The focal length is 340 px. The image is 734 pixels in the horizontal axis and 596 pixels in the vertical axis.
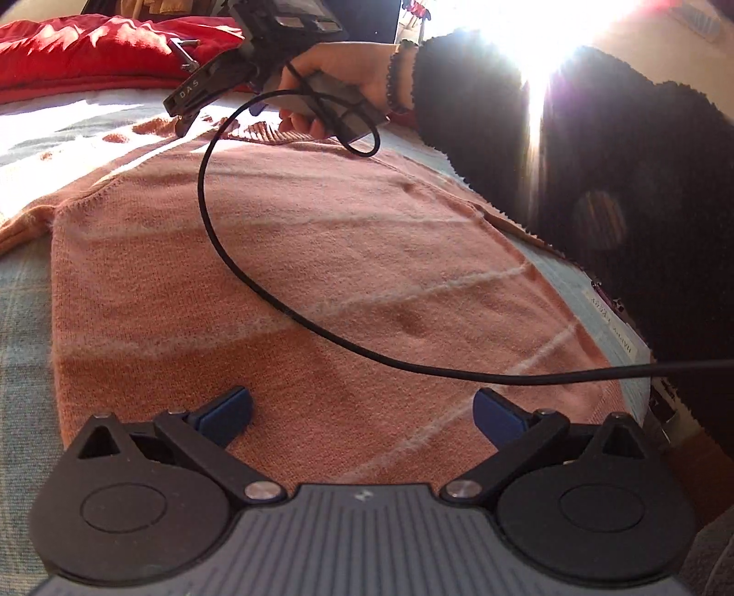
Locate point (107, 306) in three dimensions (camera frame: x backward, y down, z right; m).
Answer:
(-0.133, -0.001, -0.125)

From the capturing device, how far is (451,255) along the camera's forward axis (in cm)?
31.5

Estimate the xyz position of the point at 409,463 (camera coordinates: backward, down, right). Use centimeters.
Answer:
(-15.0, 7.3, 2.2)

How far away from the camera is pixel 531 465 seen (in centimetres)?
6.8

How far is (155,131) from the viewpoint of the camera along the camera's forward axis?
28.5 cm

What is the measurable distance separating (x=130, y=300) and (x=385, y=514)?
6.15 inches

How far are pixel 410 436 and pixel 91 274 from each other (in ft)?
0.617

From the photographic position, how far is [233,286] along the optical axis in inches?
7.08

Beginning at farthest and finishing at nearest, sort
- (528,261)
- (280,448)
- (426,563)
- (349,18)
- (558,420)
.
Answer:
(349,18) → (528,261) → (280,448) → (558,420) → (426,563)

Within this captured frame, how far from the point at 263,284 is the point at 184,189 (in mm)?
120

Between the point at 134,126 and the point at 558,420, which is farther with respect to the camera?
the point at 134,126

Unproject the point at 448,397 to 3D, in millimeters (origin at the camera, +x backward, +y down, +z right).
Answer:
(-192, 52, 50)

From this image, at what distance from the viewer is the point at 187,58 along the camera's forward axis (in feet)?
1.413

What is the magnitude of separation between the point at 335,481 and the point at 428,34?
2816 mm

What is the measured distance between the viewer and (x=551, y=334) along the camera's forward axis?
0.993 ft

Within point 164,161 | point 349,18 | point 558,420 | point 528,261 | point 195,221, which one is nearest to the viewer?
point 558,420

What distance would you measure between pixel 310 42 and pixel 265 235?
16.1 centimetres

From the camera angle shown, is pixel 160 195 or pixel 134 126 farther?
pixel 134 126

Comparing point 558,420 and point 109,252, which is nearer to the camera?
point 558,420

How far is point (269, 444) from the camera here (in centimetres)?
13.0

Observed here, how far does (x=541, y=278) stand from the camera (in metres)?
0.378

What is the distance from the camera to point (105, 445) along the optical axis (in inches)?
2.71

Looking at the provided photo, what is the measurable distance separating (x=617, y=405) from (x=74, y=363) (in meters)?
0.445
